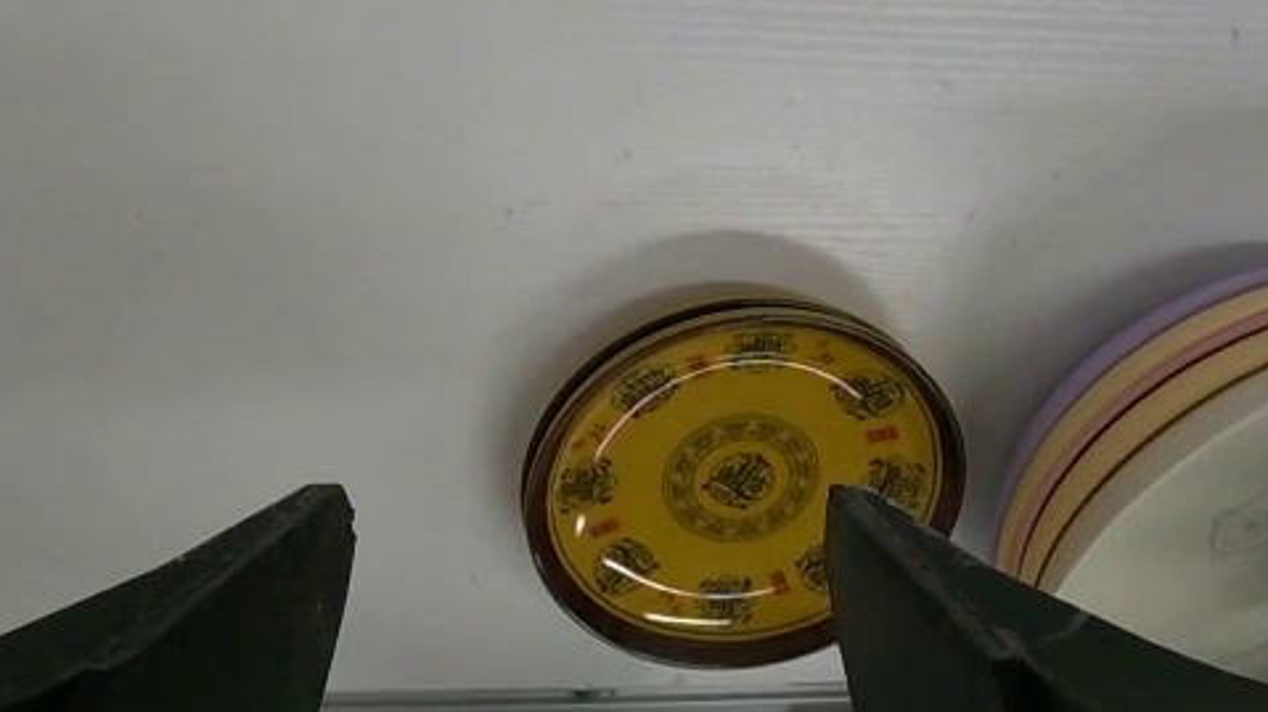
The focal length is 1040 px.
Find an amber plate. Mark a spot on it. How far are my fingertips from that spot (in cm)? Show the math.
Where the fingertips would meet: pixel (578, 502), depth ≈ 14.9 cm
Amber plate: pixel (686, 459), depth ≈ 35.6 cm
Forward = object depth - fingertip depth = 35.6 - 14.9 = 20.7 cm
Right of the fingertips ≈ 2.9 cm
Down from the fingertips ≈ 0.8 cm
Distance = √(forward² + right² + down²) = √(20.7² + 2.9² + 0.8²) = 20.9 cm
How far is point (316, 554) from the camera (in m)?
0.135
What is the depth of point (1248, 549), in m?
0.395
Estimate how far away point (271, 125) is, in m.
0.298
